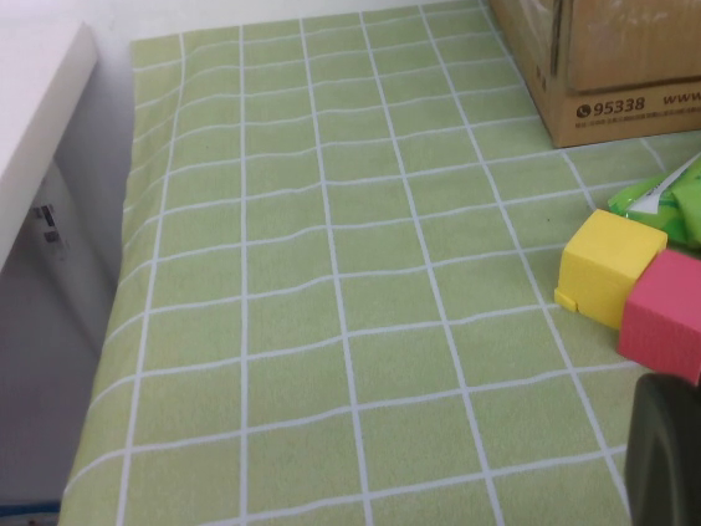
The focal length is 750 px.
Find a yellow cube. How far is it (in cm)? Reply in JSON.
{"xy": [609, 253], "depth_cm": 34.5}
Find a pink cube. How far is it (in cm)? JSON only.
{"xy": [684, 299], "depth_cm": 32.0}
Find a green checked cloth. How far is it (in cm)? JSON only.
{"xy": [341, 346], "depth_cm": 36.3}
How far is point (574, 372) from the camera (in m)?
0.34
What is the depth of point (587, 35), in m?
0.41
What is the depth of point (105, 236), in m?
0.79
